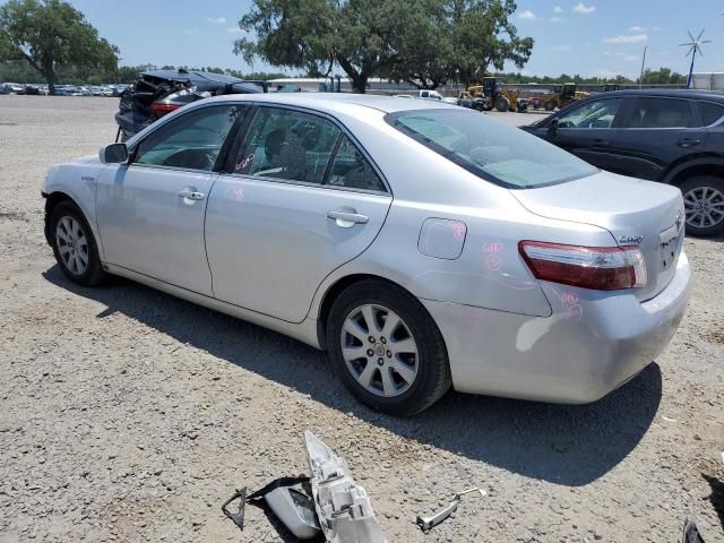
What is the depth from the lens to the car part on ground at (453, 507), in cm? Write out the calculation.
Edge pixels: (418, 526), (482, 488)
Actual span parallel to the image plane ~ 30.3 cm
Span in pixels = sqrt((482 - 418)**2 + (526 - 488)**2) = 74 px
Focal length ~ 600 px
Distance from the camera = focal length * actual span / span in pixels = 600 * 30.3 / 74 = 245.7 cm
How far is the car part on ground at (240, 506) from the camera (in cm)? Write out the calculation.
Edge pixels: (244, 486), (240, 529)
Actual span parallel to the image plane ~ 17.9 cm
Span in pixels = sqrt((244 - 240)**2 + (529 - 486)**2) = 43 px
Distance from the camera = focal length * actual span / span in pixels = 600 * 17.9 / 43 = 249.8 cm
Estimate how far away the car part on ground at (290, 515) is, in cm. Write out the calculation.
Edge pixels: (277, 487), (316, 536)
Actual span parallel to the image plane ~ 25.0 cm
Span in pixels = sqrt((316 - 277)**2 + (536 - 487)**2) = 63 px
Distance from the camera = focal length * actual span / span in pixels = 600 * 25.0 / 63 = 238.1 cm
